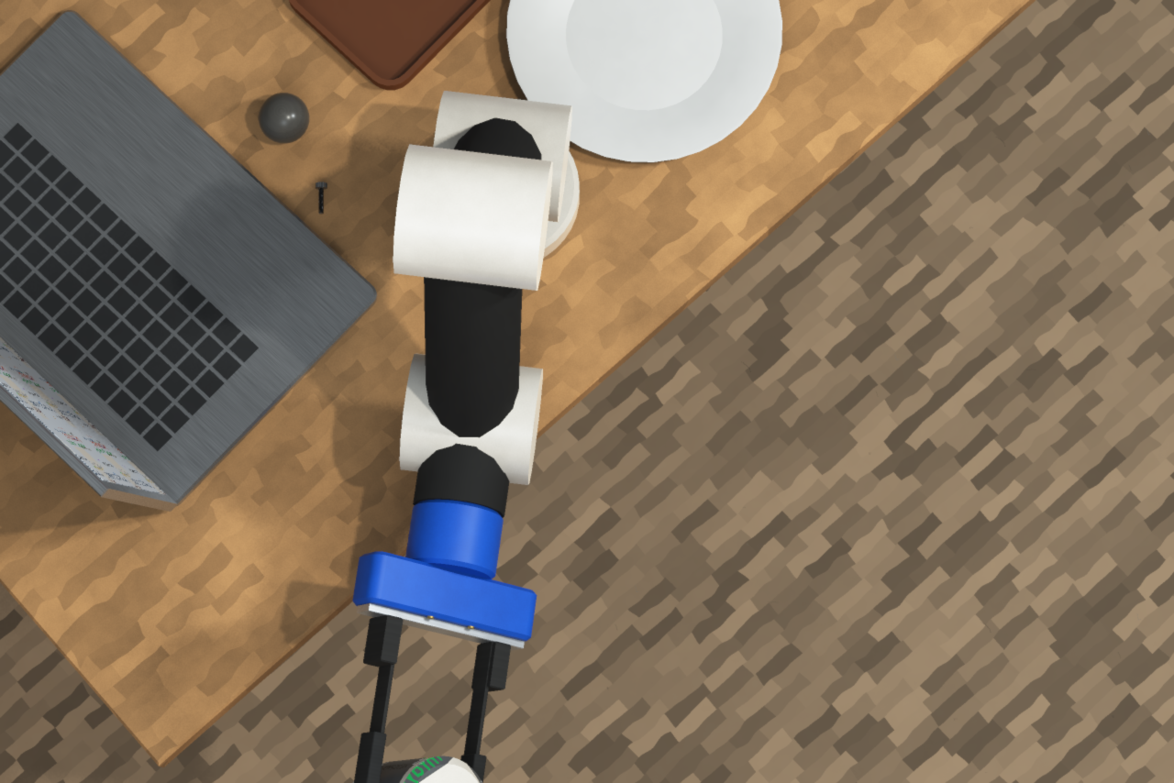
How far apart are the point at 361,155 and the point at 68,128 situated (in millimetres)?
230

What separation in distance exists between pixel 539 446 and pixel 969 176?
55.8cm

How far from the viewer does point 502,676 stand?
2068 mm

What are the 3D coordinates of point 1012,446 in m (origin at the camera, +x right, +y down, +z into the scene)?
(0.458, 0.060, 3.071)

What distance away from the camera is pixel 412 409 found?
6.766 ft

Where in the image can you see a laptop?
(146,276)

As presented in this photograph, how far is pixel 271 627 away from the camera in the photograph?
2.17m

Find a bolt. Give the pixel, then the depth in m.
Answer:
[321,189], 2.225 m

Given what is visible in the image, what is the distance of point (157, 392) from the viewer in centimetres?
218.9

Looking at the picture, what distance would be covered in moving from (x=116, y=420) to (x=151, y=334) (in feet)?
0.24

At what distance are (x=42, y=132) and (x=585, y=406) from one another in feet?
3.20

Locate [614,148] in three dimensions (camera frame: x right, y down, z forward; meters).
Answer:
(0.021, -0.190, 2.220)

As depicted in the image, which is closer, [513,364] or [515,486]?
[513,364]

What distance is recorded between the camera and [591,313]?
7.264 feet

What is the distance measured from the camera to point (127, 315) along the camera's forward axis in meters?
2.20

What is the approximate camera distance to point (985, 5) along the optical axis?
2259mm

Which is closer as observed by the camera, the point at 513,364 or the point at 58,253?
the point at 513,364

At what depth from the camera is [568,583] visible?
9.985 ft

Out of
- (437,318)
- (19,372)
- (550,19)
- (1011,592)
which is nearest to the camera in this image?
(437,318)
